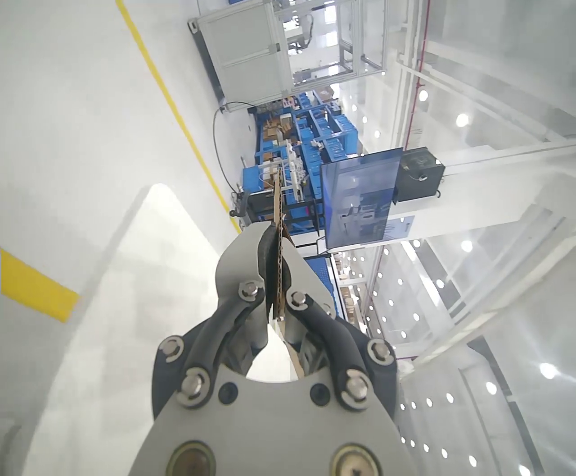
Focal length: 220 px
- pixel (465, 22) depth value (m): 2.8
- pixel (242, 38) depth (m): 2.2
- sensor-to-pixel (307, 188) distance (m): 3.3
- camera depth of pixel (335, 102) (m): 5.5
